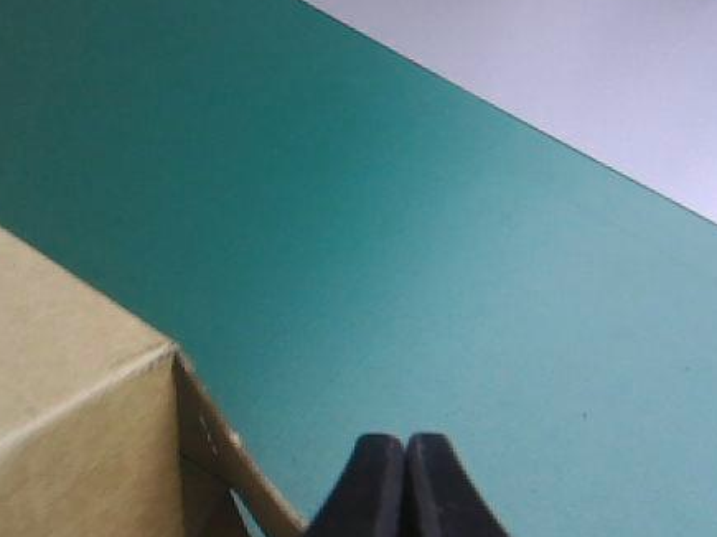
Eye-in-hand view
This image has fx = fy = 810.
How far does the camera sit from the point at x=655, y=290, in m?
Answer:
0.607 m or so.
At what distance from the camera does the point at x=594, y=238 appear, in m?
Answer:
About 0.630 m from the camera.
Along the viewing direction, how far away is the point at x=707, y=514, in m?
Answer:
The depth is 0.512 m.
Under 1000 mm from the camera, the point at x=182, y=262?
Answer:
yes
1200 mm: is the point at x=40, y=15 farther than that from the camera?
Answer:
no
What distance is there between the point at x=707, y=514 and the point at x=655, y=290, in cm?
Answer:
Roughly 17.0 cm.
